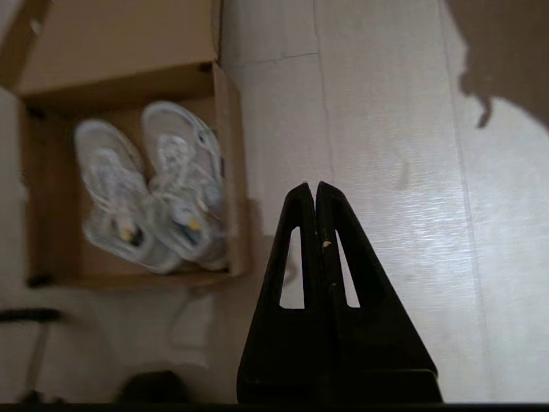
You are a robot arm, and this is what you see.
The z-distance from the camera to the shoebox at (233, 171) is 21.1 inches.
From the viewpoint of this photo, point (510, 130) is 23.1 inches away.
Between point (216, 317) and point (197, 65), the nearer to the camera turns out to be point (197, 65).
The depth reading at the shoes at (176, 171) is 23.3 inches.
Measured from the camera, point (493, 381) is 22.6 inches away.
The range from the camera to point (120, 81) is 23.0 inches.
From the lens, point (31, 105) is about 24.3 inches away.
